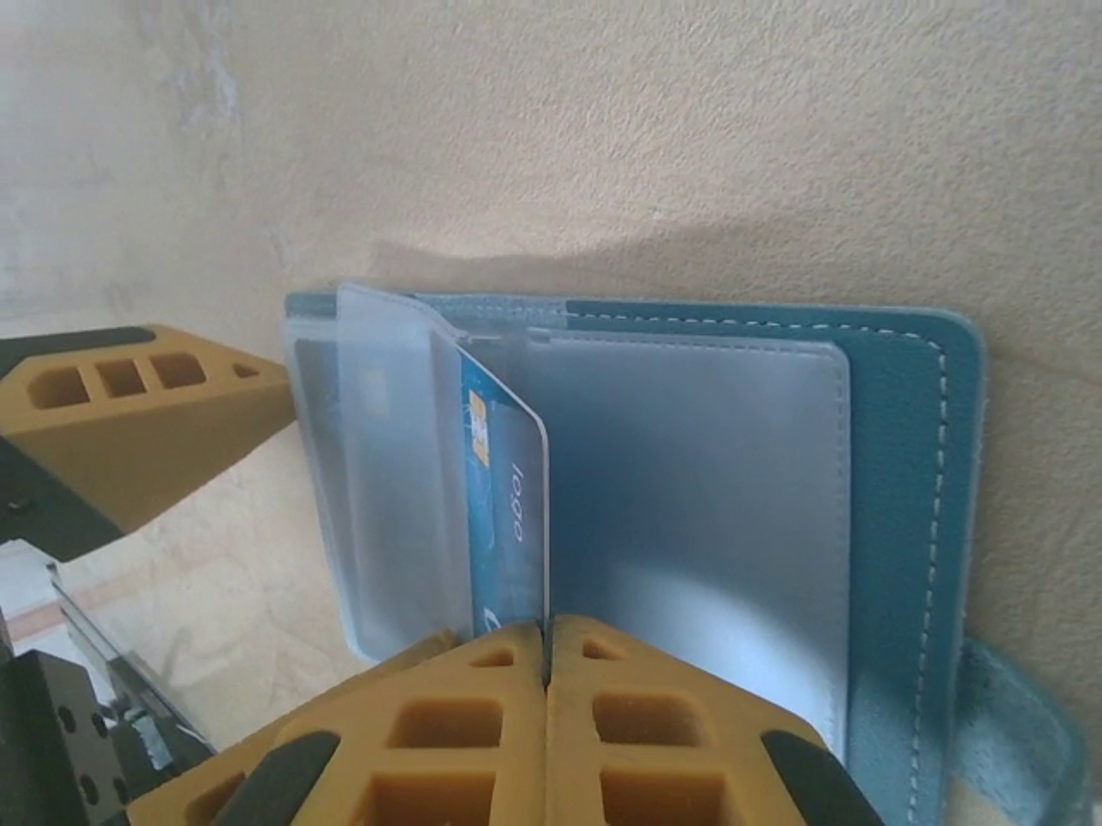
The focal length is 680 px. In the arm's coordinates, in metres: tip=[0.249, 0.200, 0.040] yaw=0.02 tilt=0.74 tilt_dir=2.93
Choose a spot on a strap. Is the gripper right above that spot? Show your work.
Strap: pixel (1020, 749)
Where the gripper would land: (663, 573)
Gap right in the image ≈ 0.052 m
Gap up in the image ≈ -0.006 m
Image right, in the arm's axes = (cos(yaw), sin(yaw)) = (cos(0.02), sin(0.02)) = (1.000, 0.020)
Image up, in the arm's axes = (-sin(yaw), cos(yaw)) = (-0.020, 1.000)
Move = gap right · image right + gap up · image up = 0.052 · (1.000, 0.020) + (-0.006) · (-0.020, 1.000) = (0.052, -0.005) m
Target = tip + move = (0.249, 0.200) + (0.052, -0.005) = (0.301, 0.195) m
Distance to move = √(0.052² + (-0.005)²) = 0.052 m
Lined up (within 0.02 m)? 0.052 ≥ 0.02, so no
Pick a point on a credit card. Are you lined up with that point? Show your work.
Credit card: pixel (503, 431)
Where the gripper would land: (663, 573)
Gap right in the image ≈ -0.022 m
Gap up in the image ≈ 0.024 m
Image right, in the arm's axes = (cos(yaw), sin(yaw)) = (cos(0.02), sin(0.02)) = (1.000, 0.020)
Image up, in the arm's axes = (-sin(yaw), cos(yaw)) = (-0.020, 1.000)
Move = gap right · image right + gap up · image up = -0.022 · (1.000, 0.020) + 0.024 · (-0.020, 1.000) = (-0.022, 0.024) m
Target = tip + move = (0.249, 0.200) + (-0.022, 0.024) = (0.227, 0.224) m
Distance to move = √((-0.022)² + 0.024²) = 0.033 m
Lined up (within 0.02 m)? 0.033 ≥ 0.02, so no
